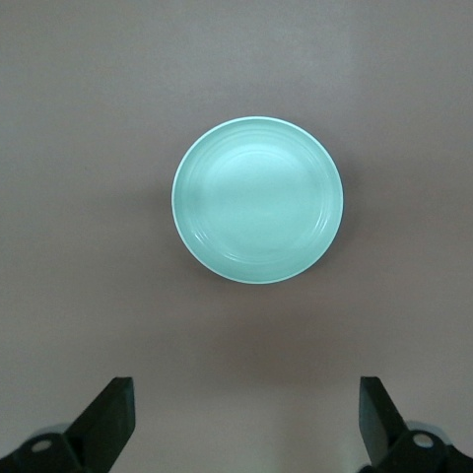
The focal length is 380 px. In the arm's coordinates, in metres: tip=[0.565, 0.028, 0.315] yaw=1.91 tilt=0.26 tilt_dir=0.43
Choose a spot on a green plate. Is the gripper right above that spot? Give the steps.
Green plate: pixel (259, 192)
Going straight down, the gripper lands at: (256, 203)
Error right in the picture ≈ 0.005 m
Error up in the picture ≈ 0.013 m
Picture right, in the arm's axes = (cos(yaw), sin(yaw)) = (cos(1.91), sin(1.91)) = (-0.333, 0.943)
Picture up, in the arm's axes = (-sin(yaw), cos(yaw)) = (-0.943, -0.333)
Move = error right × picture right + error up × picture up = 0.005 × (-0.333, 0.943) + 0.013 × (-0.943, -0.333) = (-0.014, 0.000) m
Goal = tip + move = (0.565, 0.028) + (-0.014, 0.000) = (0.551, 0.028) m
Distance to move = √((-0.014)² + 0.000²) = 0.014 m
Lined up (within 0.02 m)? 0.014 < 0.02, so yes
